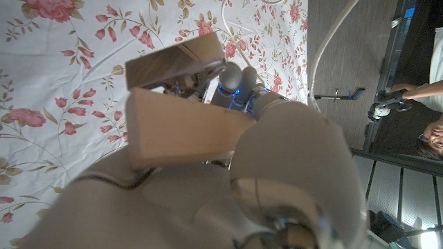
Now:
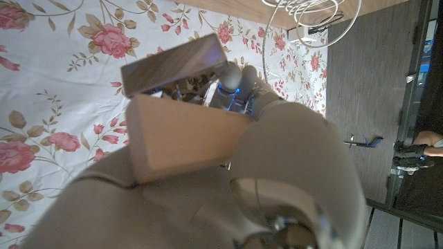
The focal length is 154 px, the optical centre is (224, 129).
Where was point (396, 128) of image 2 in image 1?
[377, 78]
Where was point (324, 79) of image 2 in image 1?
[304, 31]
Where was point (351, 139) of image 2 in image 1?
[336, 93]
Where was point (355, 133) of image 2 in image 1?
[339, 87]
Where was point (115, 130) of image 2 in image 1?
[80, 102]
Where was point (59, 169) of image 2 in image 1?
[30, 145]
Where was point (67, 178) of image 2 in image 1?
[41, 152]
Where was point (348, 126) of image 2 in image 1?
[333, 80]
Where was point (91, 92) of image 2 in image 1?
[41, 63]
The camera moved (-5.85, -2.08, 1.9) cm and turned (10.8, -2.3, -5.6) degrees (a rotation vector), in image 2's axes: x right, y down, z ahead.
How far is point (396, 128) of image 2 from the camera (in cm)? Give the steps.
Same point in image 1: (377, 78)
Lens distortion: small
Without the rotation = (377, 78) rotated by (-10.8, 2.3, 5.6) degrees = (387, 122)
Parallax in x = 387 - 396 = -9 px, too small to triangulate
Depth by eye ~ 143.1 cm
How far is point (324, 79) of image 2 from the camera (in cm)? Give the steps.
Same point in image 1: (304, 31)
Lens distortion: small, but non-square pixels can throw off triangulation
Depth by eye ~ 90.7 cm
